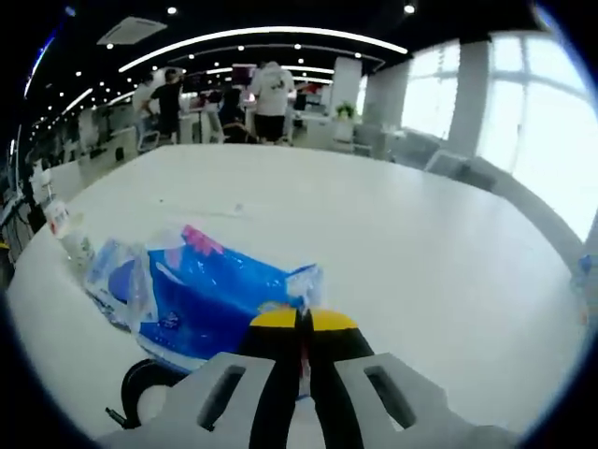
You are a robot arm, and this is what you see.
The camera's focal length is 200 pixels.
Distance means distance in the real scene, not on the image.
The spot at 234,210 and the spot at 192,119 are 353 centimeters apart.
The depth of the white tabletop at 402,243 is 33 centimeters.
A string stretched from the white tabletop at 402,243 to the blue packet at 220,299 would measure 32 centimeters.
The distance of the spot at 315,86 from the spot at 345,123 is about 306 centimeters.
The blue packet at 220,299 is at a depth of 10 centimeters.
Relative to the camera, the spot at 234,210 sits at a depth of 36 centimeters.
